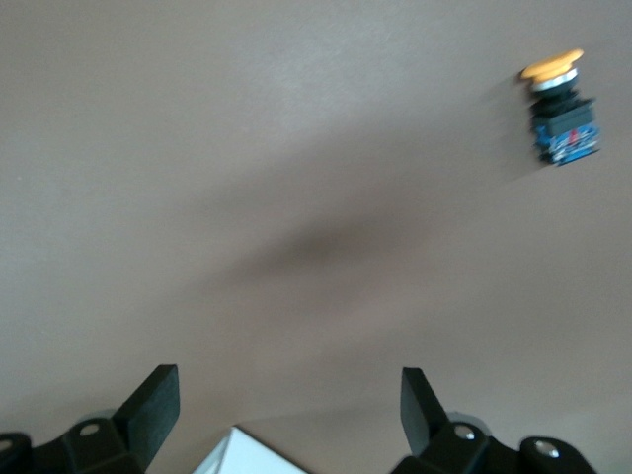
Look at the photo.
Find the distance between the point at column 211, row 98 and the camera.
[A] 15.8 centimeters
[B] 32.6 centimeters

[B] 32.6 centimeters

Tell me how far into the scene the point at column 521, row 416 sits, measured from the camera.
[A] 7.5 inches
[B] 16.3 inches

[B] 16.3 inches

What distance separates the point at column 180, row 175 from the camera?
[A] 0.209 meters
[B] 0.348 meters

[B] 0.348 meters

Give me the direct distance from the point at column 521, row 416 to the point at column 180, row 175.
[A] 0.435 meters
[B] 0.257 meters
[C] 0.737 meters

[A] 0.435 meters

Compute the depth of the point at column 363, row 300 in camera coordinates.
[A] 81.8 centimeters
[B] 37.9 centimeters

[B] 37.9 centimeters

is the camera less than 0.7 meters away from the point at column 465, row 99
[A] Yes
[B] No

[A] Yes

